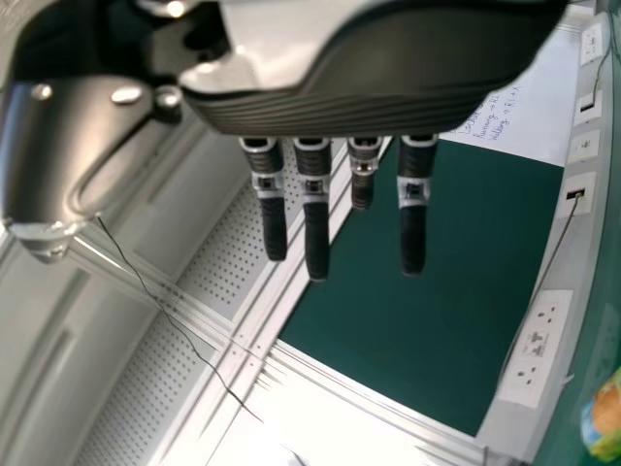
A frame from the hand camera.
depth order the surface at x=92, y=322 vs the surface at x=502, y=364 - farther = surface at x=92, y=322
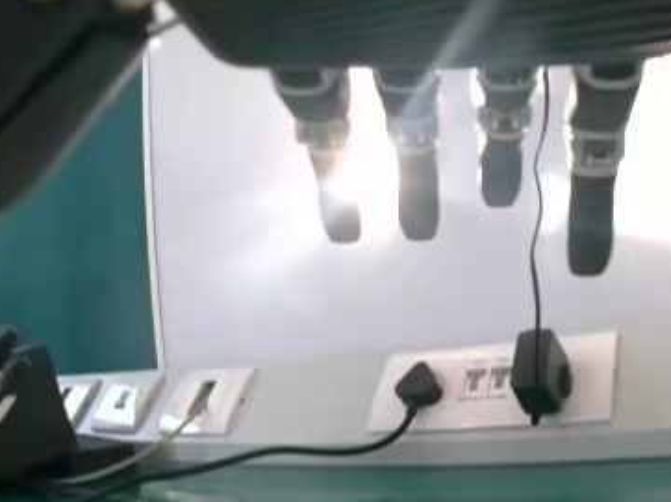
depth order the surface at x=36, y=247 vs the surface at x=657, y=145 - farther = surface at x=36, y=247
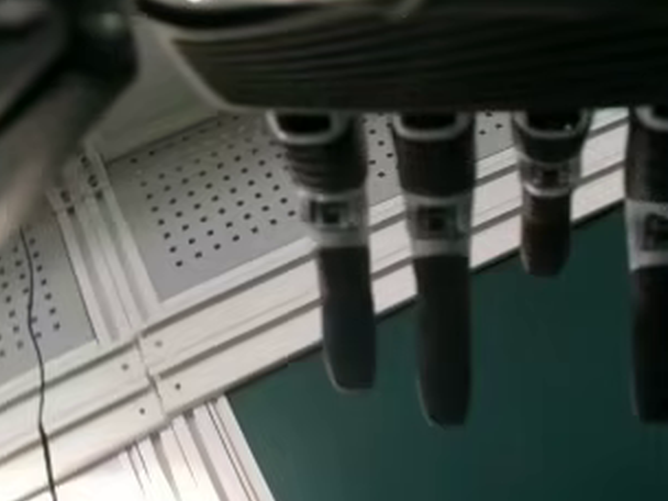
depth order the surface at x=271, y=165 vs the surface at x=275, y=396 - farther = surface at x=271, y=165
